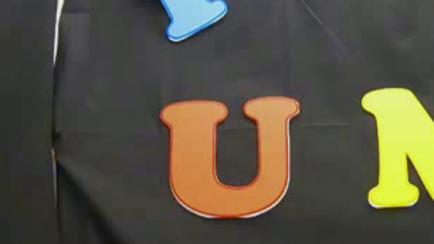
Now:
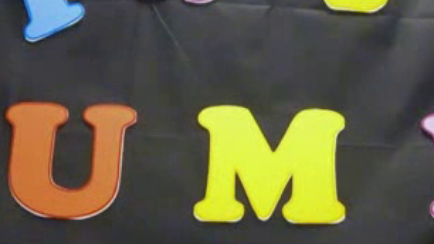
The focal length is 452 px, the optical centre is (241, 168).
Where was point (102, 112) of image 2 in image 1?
[263, 106]
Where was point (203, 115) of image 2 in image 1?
[366, 100]
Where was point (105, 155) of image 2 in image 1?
[271, 148]
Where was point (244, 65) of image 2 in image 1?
[399, 48]
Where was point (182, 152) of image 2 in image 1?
[350, 139]
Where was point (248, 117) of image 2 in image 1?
[412, 98]
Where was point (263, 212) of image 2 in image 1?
out of view
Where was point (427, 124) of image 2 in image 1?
out of view
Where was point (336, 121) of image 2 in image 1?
out of view
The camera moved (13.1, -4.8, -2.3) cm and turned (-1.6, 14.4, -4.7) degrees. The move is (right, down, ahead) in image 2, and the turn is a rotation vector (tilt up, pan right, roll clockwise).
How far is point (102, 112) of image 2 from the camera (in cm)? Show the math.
Same point in image 1: (263, 106)
Lens distortion: too large to triangulate
Estimated depth ~ 96.7 cm
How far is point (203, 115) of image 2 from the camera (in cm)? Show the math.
Same point in image 1: (366, 100)
Lens distortion: too large to triangulate
Estimated depth ~ 100.1 cm
